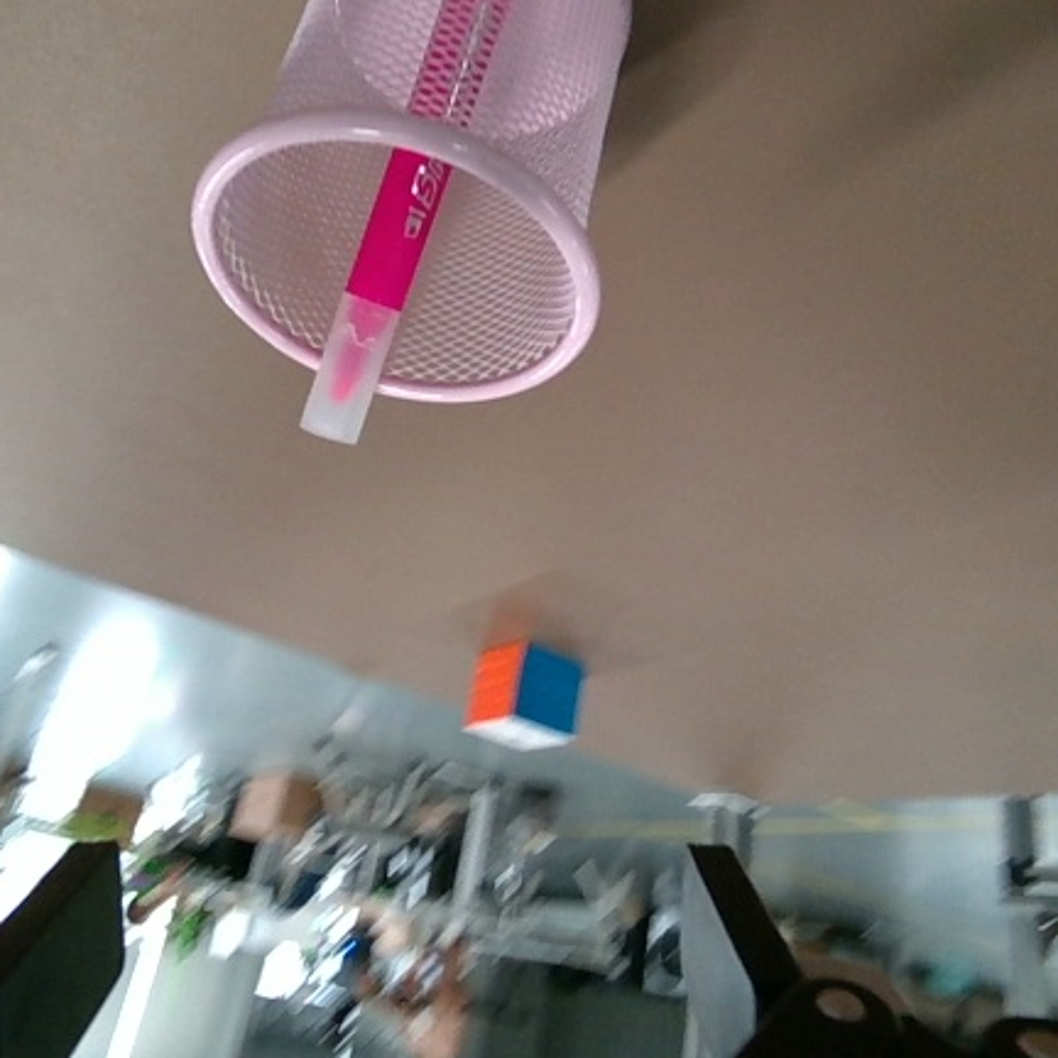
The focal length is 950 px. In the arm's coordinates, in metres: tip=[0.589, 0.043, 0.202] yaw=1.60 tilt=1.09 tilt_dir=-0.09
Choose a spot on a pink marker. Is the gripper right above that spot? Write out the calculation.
Pink marker: pixel (410, 236)
Spot straight below the gripper: (580, 29)
Offset right in the picture ≈ -0.029 m
Offset up in the picture ≈ -0.002 m
Picture right, in the arm's axes = (cos(yaw), sin(yaw)) = (cos(1.60), sin(1.60)) = (-0.029, 1.000)
Picture up, in the arm's axes = (-sin(yaw), cos(yaw)) = (-1.000, -0.029)
Move = offset right × picture right + offset up × picture up = -0.029 × (-0.029, 1.000) + (-0.002) × (-1.000, -0.029) = (0.003, -0.029) m
Goal = tip + move = (0.589, 0.043) + (0.003, -0.029) = (0.592, 0.014) m
Distance to move = √(0.003² + (-0.029)²) = 0.029 m
Lined up (within 0.02 m)? 0.029 ≥ 0.02, so no
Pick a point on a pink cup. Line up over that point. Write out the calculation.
Pink cup: pixel (535, 55)
Spot straight below the gripper: (580, 29)
Offset right in the picture ≈ -0.004 m
Offset up in the picture ≈ 0.041 m (measured parallel to the ground, though from here the point appears below the landing spot)
Picture right, in the arm's axes = (cos(yaw), sin(yaw)) = (cos(1.60), sin(1.60)) = (-0.029, 1.000)
Picture up, in the arm's axes = (-sin(yaw), cos(yaw)) = (-1.000, -0.029)
Move = offset right × picture right + offset up × picture up = -0.004 × (-0.029, 1.000) + 0.041 × (-1.000, -0.029) = (-0.041, -0.005) m
Goal = tip + move = (0.589, 0.043) + (-0.041, -0.005) = (0.548, 0.038) m
Distance to move = √((-0.041)² + (-0.005)²) = 0.041 m
Lined up to begin with (within 0.02 m)? 0.041 ≥ 0.02, so no
